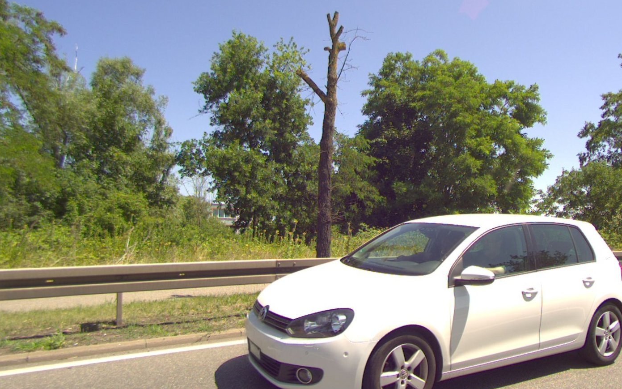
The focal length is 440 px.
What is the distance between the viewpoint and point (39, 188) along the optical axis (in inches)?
798

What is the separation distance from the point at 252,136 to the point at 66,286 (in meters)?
15.9

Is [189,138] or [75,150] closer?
[189,138]

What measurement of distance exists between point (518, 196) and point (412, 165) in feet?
19.3

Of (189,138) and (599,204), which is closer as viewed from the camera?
(189,138)

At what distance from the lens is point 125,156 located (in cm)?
2163

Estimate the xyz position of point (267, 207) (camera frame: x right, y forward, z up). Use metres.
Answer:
(-1.77, 18.83, -0.53)

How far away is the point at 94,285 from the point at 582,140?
1653 inches

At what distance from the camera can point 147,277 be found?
5350mm

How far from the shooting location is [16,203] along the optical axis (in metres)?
20.6

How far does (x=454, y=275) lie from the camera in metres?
3.64

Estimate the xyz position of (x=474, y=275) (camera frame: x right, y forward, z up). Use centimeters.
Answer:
(138, 358, -66)

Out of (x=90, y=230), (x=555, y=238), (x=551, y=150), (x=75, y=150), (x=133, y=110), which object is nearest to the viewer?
(x=555, y=238)

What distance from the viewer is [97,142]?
21885 millimetres

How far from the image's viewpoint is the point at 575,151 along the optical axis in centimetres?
3826

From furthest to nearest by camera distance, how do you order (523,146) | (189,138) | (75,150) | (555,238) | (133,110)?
(133,110), (523,146), (75,150), (189,138), (555,238)

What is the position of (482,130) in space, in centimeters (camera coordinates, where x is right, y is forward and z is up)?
(940, 2352, 336)

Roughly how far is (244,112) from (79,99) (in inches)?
377

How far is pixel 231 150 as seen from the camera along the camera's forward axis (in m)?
18.3

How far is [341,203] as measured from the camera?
22.8 m

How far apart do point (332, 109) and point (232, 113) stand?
12.9m

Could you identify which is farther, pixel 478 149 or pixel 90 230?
pixel 478 149

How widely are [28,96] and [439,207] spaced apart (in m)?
19.6
